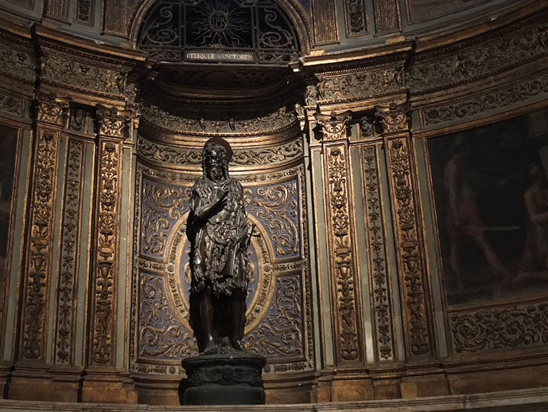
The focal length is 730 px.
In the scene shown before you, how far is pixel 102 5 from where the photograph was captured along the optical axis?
10.2 metres

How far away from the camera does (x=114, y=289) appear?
351 inches

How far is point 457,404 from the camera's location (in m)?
7.84

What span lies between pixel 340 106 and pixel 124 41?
314 centimetres

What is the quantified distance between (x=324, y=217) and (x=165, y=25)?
392 cm

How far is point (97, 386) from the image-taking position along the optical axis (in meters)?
8.42

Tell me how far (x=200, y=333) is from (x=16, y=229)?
2.69m

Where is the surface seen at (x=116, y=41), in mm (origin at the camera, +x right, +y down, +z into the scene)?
(-2195, -2294, 10022)

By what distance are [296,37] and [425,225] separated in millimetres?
3541

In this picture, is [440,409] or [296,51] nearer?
[440,409]

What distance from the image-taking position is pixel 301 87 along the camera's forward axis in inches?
416

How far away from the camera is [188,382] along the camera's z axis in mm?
8811

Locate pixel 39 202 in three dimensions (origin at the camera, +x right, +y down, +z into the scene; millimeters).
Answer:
(-2855, -38, 8766)

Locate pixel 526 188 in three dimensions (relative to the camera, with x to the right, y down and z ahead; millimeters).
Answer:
(2987, -214, 8899)

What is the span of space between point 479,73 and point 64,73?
5.40 meters

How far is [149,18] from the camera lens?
1088cm

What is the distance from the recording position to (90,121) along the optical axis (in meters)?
9.53

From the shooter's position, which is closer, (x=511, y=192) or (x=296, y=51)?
(x=511, y=192)

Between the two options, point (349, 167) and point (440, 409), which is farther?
point (349, 167)

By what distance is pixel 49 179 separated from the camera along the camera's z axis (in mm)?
8917

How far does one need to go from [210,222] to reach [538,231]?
3.91 metres
